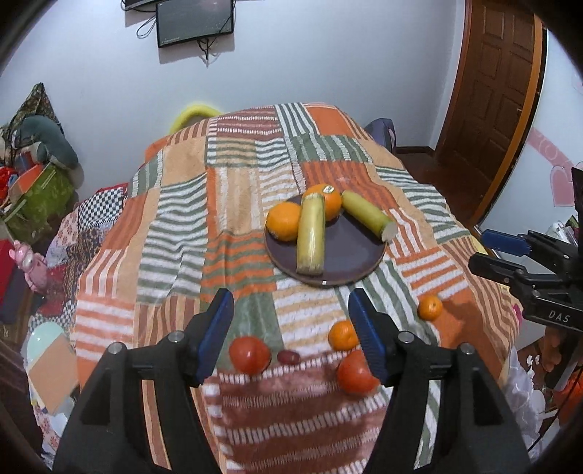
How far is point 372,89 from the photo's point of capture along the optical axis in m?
1.285

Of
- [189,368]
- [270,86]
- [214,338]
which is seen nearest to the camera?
[189,368]

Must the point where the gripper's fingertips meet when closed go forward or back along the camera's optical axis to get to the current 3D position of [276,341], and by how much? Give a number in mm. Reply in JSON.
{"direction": "forward", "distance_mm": 113}

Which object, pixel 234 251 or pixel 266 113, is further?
pixel 266 113

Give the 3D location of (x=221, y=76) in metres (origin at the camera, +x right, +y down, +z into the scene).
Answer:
(-0.390, -0.870, 0.958)

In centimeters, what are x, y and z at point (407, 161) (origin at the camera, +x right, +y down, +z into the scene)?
(103.9, -66.9, 176.5)

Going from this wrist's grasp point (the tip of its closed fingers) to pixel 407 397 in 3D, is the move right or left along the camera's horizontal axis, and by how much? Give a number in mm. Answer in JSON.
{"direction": "right", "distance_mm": 32}

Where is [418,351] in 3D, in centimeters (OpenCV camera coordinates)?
(4.4, 4.1, 6.2)

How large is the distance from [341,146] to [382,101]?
127.7 cm

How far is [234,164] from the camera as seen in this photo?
1.542 feet

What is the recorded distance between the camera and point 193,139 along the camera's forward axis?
47.5cm

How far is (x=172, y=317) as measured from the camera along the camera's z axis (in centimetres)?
23.9

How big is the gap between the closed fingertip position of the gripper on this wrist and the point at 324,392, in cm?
15.0

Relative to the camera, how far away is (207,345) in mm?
77

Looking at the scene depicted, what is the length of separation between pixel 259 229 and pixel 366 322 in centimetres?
29.9

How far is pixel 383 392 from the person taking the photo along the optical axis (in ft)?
0.609

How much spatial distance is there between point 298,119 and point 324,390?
649 millimetres

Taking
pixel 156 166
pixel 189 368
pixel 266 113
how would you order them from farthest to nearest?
pixel 266 113
pixel 156 166
pixel 189 368

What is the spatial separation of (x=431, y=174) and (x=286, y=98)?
1.392 metres

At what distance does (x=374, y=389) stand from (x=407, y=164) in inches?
76.96

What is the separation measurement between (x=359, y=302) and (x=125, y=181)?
158.8cm

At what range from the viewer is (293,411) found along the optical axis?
0.594ft

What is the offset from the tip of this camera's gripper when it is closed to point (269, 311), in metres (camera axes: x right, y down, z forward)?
(-0.029, 0.061, 0.142)

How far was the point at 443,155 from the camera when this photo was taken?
1.729m

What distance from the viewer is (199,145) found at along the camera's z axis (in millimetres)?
467

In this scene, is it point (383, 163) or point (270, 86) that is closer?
point (383, 163)

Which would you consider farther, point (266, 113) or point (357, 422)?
point (266, 113)
